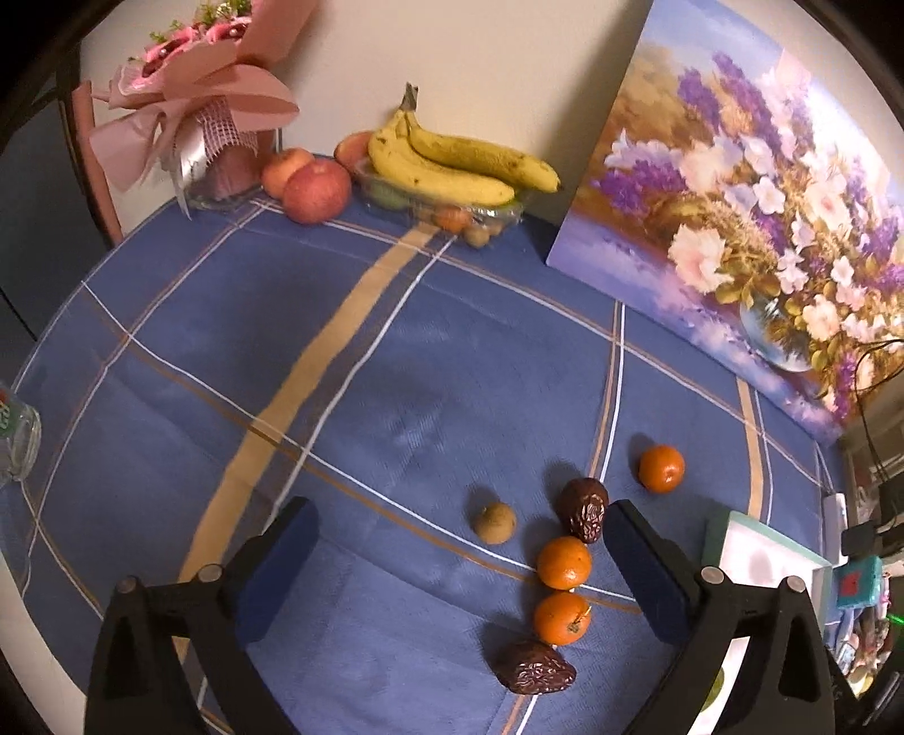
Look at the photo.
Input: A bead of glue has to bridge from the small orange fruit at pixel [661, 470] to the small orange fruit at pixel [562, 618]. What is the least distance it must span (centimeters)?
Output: 10
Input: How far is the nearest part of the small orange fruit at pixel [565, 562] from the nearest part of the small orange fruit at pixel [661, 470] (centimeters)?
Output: 8
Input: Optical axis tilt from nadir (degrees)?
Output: 34
